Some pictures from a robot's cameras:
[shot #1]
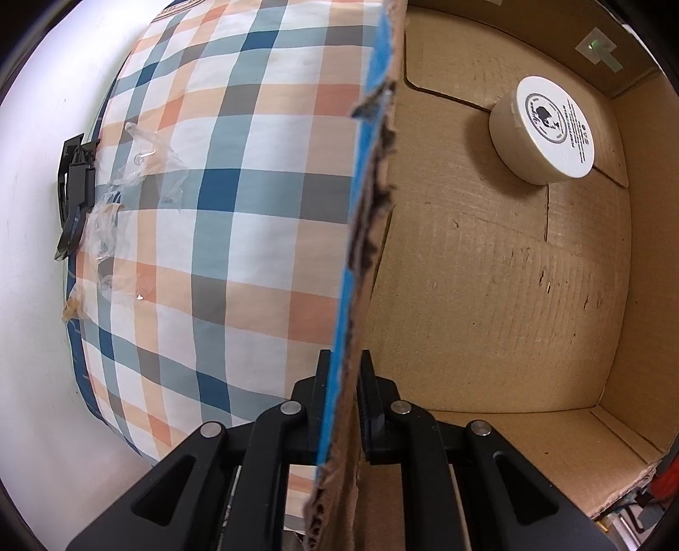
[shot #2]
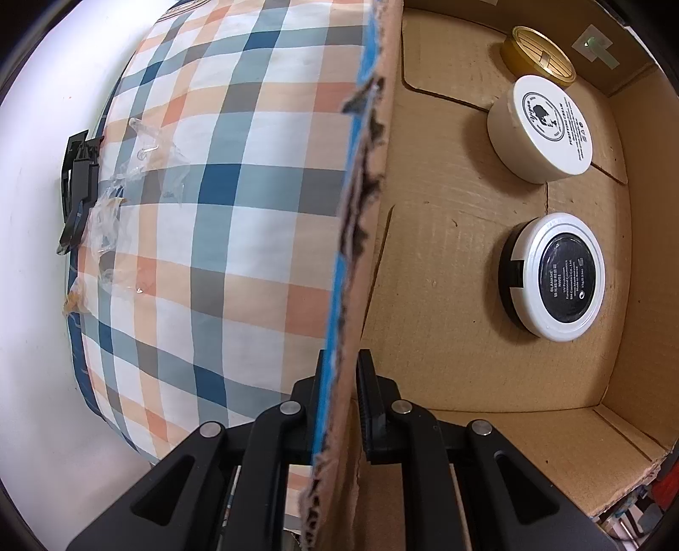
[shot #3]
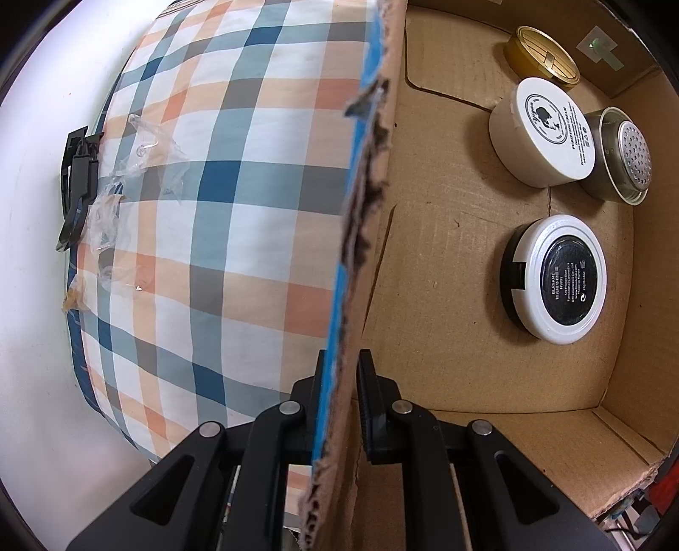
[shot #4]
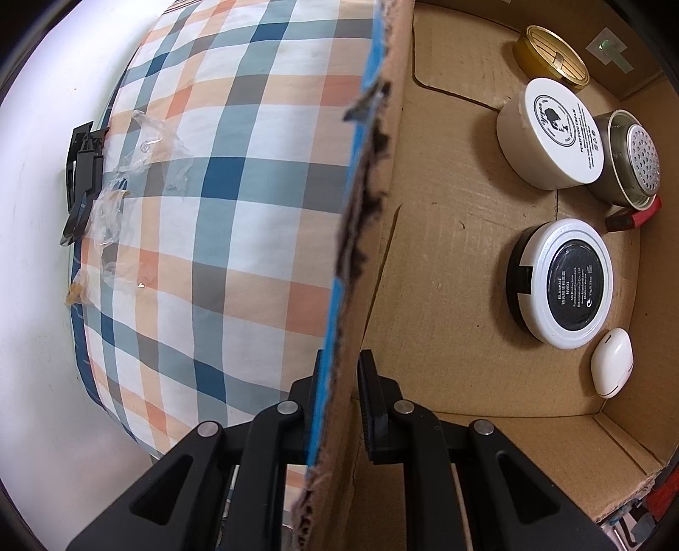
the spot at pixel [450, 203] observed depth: 13.6 cm
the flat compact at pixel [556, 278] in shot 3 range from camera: 10.7 cm
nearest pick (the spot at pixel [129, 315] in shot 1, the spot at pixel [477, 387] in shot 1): The spot at pixel [477, 387] in shot 1
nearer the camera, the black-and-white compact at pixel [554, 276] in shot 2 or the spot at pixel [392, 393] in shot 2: The spot at pixel [392, 393] in shot 2
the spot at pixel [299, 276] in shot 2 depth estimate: 16.0 cm
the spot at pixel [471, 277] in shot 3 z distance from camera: 14.0 cm
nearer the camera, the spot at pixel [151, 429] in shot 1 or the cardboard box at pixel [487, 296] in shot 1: The cardboard box at pixel [487, 296] in shot 1
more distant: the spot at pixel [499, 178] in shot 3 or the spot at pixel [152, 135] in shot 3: The spot at pixel [152, 135] in shot 3
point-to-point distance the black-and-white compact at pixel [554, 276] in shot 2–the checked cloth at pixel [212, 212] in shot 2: 21.8 cm
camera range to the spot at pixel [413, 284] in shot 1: 14.4 cm
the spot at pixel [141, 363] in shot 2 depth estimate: 18.4 cm
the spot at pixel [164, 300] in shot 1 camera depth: 17.2 cm
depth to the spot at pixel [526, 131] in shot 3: 9.3 cm
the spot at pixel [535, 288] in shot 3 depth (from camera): 11.0 cm
